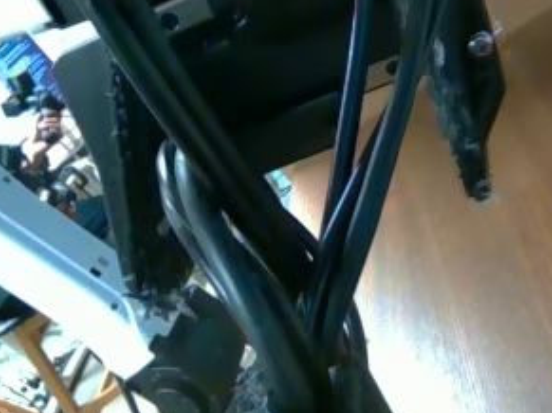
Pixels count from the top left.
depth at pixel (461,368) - 484 mm.
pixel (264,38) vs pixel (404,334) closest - Pixel (264,38).
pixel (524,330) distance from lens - 469 mm.
